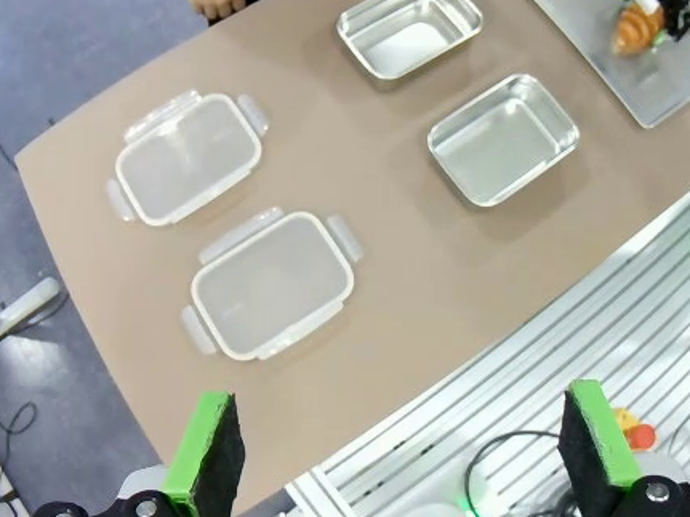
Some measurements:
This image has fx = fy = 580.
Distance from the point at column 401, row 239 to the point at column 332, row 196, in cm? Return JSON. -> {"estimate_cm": 10}
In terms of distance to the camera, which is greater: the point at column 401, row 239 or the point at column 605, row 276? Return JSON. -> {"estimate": "point at column 605, row 276"}
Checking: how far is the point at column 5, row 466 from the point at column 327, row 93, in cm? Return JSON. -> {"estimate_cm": 154}
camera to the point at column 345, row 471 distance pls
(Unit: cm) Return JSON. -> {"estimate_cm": 80}
